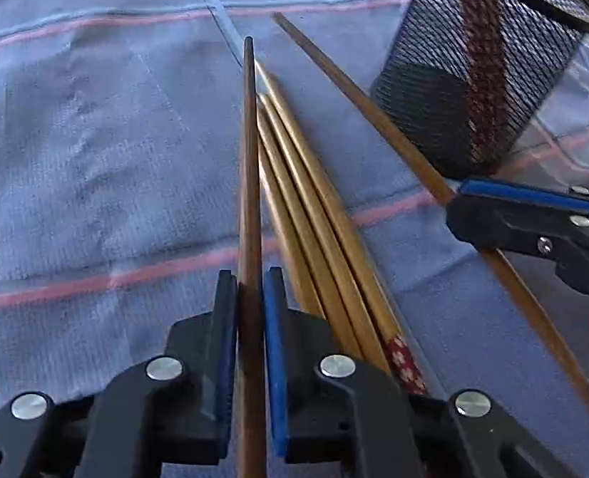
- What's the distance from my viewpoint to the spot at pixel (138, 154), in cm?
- about 16.3 centimeters
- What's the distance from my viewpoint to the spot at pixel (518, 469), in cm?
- about 6.0 centimeters
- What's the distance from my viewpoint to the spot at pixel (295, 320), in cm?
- about 10.1 centimeters
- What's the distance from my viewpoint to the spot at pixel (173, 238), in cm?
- about 14.9 centimeters
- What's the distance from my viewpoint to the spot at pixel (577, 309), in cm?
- about 17.3 centimeters
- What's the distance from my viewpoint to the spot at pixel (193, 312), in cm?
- about 13.7 centimeters
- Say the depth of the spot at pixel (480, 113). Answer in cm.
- about 17.3 centimeters
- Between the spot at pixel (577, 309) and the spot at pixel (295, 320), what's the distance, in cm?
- about 15.1 centimeters
